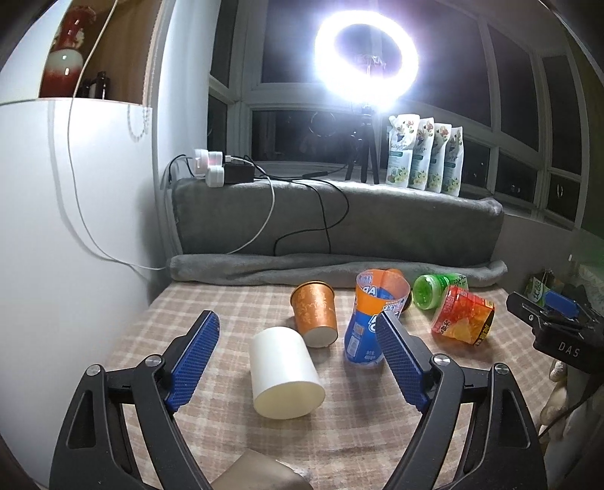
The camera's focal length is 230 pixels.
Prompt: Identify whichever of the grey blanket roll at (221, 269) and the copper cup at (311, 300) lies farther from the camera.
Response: The grey blanket roll

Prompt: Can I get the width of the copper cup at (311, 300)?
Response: 59 millimetres

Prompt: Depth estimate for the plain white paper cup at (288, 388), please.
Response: 190 millimetres

